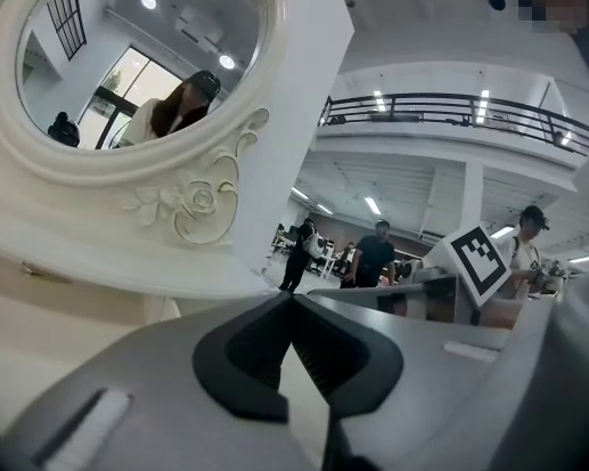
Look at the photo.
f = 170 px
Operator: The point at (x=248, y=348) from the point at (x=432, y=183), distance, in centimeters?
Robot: As the crow flies, the point at (x=248, y=348) to the point at (x=432, y=183) is 355.5 cm.
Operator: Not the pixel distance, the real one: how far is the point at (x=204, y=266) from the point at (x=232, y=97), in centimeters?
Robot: Taking depth into account, the point at (x=204, y=266) and the point at (x=232, y=97) are 30.9 cm apart.
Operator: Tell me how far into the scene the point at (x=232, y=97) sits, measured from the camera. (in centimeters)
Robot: From the lens, the point at (x=232, y=97) is about 24.3 cm away.
